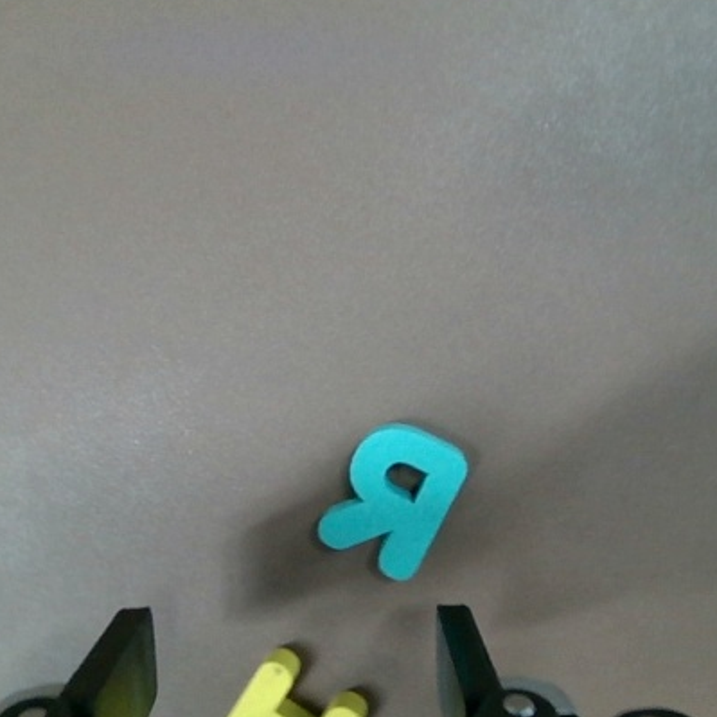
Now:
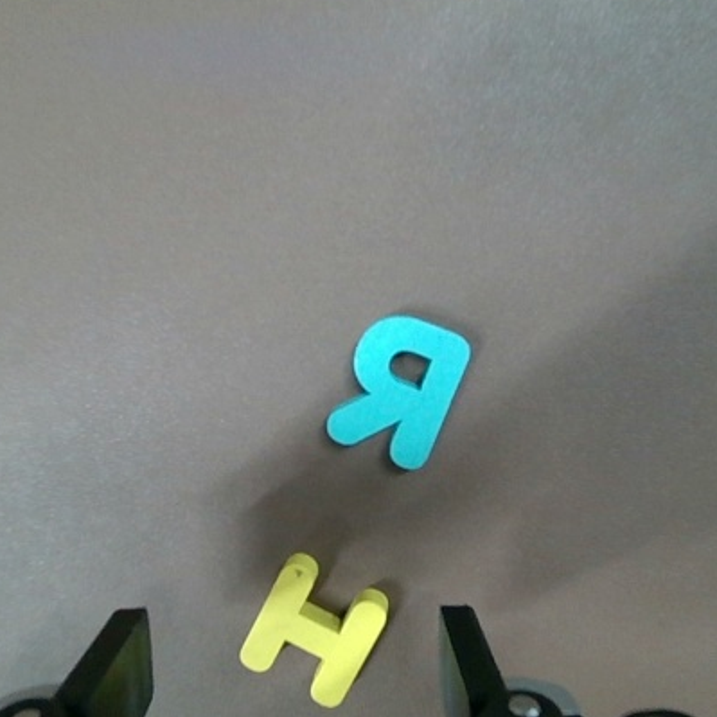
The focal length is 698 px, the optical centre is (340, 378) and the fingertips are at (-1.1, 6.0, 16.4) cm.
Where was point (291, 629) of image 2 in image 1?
out of view
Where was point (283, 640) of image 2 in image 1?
out of view
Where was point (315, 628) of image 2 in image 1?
out of view
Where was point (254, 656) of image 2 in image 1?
out of view
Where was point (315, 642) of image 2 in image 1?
out of view
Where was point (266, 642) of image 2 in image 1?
out of view
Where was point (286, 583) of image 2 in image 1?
[265, 679]
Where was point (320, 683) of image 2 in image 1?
out of view
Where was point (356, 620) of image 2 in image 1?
out of view
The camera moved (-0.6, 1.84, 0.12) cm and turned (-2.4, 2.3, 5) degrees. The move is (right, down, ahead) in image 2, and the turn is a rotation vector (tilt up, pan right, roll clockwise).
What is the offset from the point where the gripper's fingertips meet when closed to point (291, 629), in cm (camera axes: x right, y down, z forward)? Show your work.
Same point in image 1: out of view, so can't triangulate
Depth ≈ 17.5 cm
Right of the camera = (x - centre x) · depth / focal length = (291 - 340) · 17.5 / 698 = -1.2 cm
Down from the camera = (y - centre y) · depth / focal length = (629 - 378) · 17.5 / 698 = 6.3 cm
Offset = (right, down, depth) - fingertips = (-1.2, 6.3, 17.5) - (-1.1, 6.0, 16.4) = (-0.1, 0.3, 1.1) cm
Would the fingertips close on that exact spot? maybe
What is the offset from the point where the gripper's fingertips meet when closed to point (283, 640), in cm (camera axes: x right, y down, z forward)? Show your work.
Same point in image 1: out of view, so can't triangulate
Depth ≈ 17.6 cm
Right of the camera = (x - centre x) · depth / focal length = (283 - 340) · 17.6 / 698 = -1.4 cm
Down from the camera = (y - centre y) · depth / focal length = (640 - 378) · 17.6 / 698 = 6.6 cm
Offset = (right, down, depth) - fingertips = (-1.4, 6.6, 17.6) - (-1.1, 6.0, 16.4) = (-0.3, 0.6, 1.2) cm
Would the fingertips close on that exact spot? maybe
